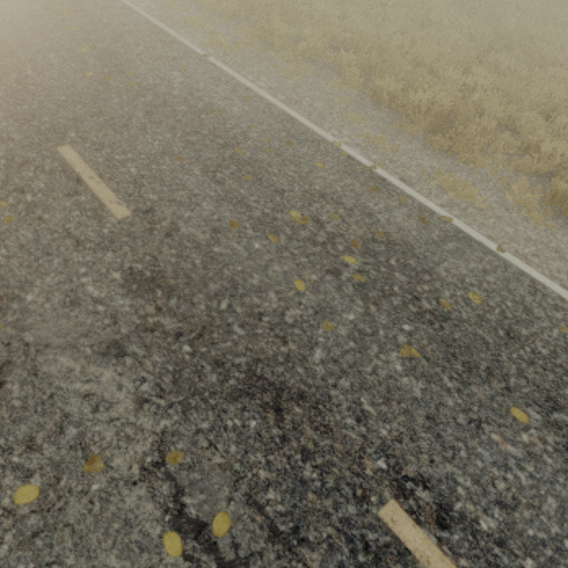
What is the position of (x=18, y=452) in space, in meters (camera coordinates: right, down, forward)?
(-1.85, 1.16, 3.60)

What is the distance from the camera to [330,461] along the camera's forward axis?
416 centimetres

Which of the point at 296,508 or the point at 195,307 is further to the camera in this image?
the point at 195,307

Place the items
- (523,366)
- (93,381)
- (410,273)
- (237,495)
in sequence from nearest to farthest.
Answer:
(237,495) → (93,381) → (523,366) → (410,273)

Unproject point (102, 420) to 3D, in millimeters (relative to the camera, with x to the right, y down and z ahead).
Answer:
(-1362, 989, 3892)

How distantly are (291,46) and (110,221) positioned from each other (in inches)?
260

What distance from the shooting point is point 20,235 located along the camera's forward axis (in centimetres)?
483

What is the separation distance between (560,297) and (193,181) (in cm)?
425

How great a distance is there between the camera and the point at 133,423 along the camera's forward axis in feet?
12.9

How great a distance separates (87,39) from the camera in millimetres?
8100

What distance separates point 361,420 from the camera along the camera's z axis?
4.47 m

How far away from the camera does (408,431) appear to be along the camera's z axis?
4.52 metres

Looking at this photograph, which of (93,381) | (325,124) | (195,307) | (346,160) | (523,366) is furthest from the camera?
(325,124)

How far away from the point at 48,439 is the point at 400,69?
8.47 metres

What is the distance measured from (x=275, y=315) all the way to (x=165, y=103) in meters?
4.01

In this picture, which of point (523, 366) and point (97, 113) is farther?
point (97, 113)

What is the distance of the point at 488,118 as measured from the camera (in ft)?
29.0

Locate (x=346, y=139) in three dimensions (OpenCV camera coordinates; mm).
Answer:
(936, -2253, 8031)

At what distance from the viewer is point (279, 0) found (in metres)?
11.0

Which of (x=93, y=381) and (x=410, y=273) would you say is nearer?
(x=93, y=381)

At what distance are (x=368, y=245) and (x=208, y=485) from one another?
10.6ft

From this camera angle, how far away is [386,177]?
7268mm

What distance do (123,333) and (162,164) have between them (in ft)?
8.44
